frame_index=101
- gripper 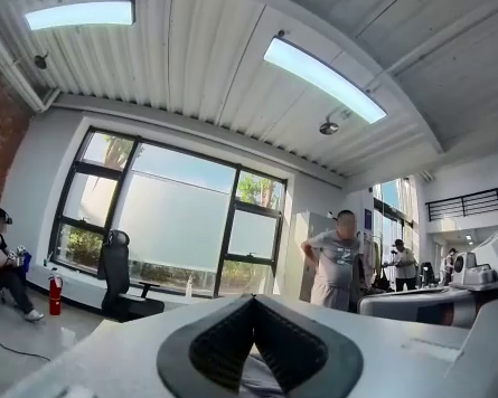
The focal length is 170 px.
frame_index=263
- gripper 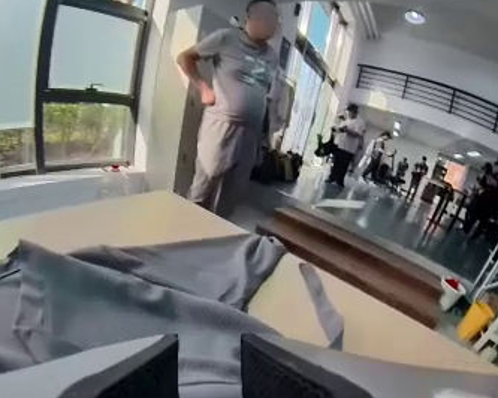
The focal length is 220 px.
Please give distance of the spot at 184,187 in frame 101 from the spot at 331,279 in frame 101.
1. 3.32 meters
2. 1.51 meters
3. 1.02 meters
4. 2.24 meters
4.
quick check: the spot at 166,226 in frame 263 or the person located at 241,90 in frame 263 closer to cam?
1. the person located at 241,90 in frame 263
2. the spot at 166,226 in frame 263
2.
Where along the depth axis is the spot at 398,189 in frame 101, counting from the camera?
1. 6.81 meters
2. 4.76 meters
2.
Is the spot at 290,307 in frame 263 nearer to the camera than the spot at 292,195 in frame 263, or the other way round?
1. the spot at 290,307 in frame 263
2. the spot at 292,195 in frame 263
1.
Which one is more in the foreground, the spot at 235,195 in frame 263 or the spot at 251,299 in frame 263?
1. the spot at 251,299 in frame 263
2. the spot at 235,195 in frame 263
1.
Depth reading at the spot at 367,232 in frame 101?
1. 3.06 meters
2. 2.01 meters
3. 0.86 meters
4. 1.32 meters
1.
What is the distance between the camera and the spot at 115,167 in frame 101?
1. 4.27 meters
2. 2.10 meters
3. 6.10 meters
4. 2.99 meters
2.
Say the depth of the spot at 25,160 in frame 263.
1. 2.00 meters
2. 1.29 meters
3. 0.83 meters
2.
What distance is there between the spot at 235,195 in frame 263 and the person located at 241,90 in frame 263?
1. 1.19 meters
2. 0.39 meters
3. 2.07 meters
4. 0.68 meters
4.
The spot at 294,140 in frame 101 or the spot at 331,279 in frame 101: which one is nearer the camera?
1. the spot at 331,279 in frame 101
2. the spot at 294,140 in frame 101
1.
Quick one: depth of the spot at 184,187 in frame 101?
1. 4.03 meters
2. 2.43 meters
2.
